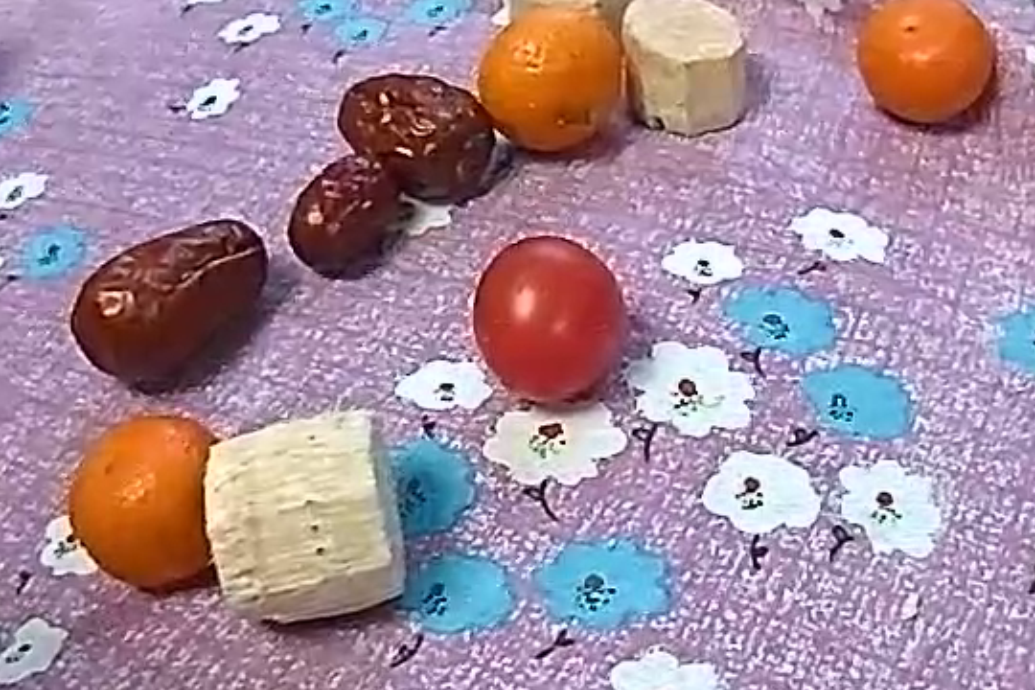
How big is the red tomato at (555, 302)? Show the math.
True size ≈ 3.0 cm
Opposite edges: (513, 389), (583, 248)
Apparent size = √((583 - 513)² + (389 - 248)²) = 157 px
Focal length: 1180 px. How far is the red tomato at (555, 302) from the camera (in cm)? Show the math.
Depth = focal length · true size / apparent size = 1180 · 3.0 / 157 = 22.5 cm
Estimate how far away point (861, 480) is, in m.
0.208
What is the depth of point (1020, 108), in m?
0.252
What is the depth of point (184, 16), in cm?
38.9
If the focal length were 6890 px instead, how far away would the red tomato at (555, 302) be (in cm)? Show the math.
Depth = focal length · true size / apparent size = 6890 · 3.0 / 157 = 131.7 cm
